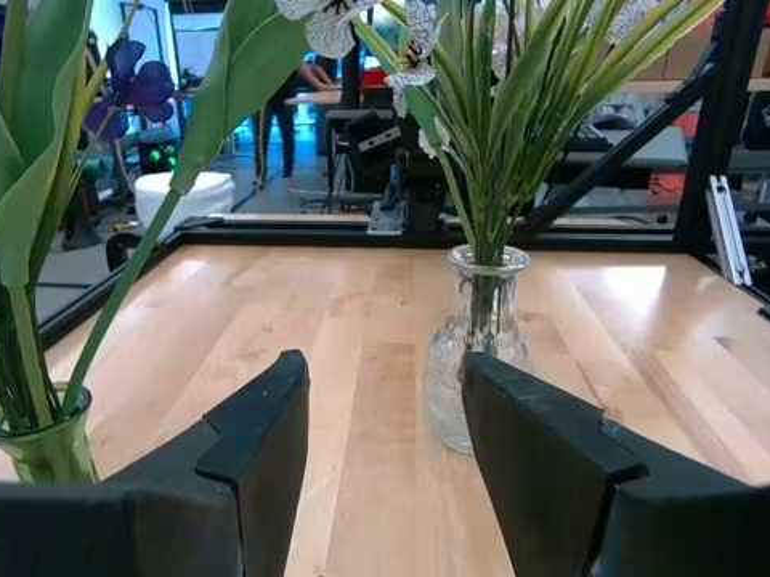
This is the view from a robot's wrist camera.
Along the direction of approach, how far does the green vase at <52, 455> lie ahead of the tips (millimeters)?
About 79 mm.
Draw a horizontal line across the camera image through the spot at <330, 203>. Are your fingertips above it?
No.
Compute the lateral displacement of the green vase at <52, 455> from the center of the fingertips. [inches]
5.1 in to the left.
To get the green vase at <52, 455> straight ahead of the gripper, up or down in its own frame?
Down.
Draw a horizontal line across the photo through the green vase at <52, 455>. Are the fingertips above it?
Yes.
